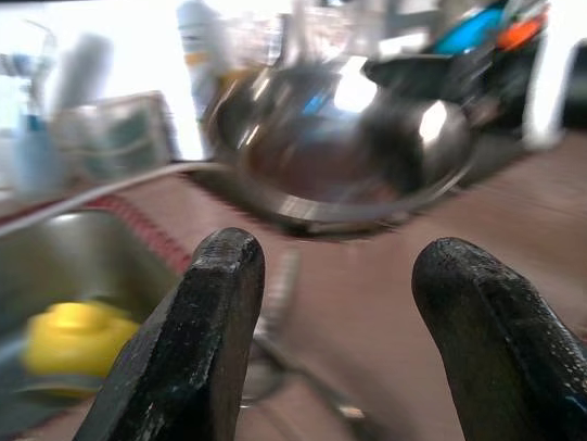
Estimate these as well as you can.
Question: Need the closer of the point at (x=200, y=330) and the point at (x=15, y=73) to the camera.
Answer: The point at (x=200, y=330)

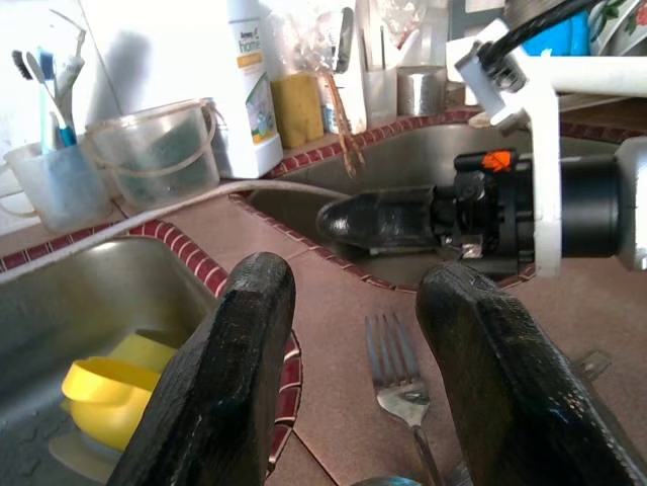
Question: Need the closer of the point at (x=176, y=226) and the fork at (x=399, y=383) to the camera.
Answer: The fork at (x=399, y=383)

